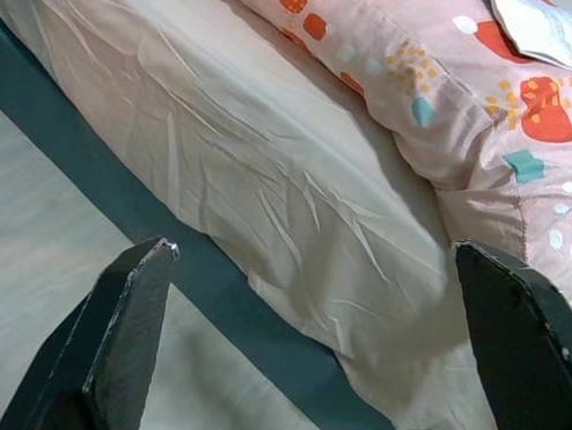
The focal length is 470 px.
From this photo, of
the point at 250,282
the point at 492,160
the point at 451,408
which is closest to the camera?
the point at 492,160

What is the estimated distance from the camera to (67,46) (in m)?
0.626

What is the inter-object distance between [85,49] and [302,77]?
0.292 metres

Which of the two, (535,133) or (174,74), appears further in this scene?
(174,74)

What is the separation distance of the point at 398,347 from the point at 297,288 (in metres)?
0.138

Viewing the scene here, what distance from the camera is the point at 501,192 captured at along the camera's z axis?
1.347 ft

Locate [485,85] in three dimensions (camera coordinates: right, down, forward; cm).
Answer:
(18.5, -12.0, 43.4)

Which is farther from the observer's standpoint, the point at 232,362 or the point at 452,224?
the point at 232,362

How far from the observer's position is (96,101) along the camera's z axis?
0.638m

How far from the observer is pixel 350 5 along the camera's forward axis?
0.495 metres

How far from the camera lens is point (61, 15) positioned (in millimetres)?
606

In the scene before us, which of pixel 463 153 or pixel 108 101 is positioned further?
pixel 108 101

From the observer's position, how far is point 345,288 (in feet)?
1.793

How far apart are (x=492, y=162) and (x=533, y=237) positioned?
7.2 centimetres

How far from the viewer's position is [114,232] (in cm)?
84.0

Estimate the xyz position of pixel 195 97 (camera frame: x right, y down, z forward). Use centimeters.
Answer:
(-10.6, -13.7, 54.4)

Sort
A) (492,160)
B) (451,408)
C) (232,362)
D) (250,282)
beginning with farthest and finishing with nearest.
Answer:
(232,362)
(250,282)
(451,408)
(492,160)

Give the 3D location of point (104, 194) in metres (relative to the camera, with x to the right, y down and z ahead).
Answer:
(-0.304, -0.036, 0.787)

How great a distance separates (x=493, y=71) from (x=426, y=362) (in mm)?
307

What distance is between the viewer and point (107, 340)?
7.2 centimetres

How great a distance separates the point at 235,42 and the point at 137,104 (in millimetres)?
151

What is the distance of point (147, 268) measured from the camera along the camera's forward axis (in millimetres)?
90

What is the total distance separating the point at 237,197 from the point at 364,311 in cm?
20.1
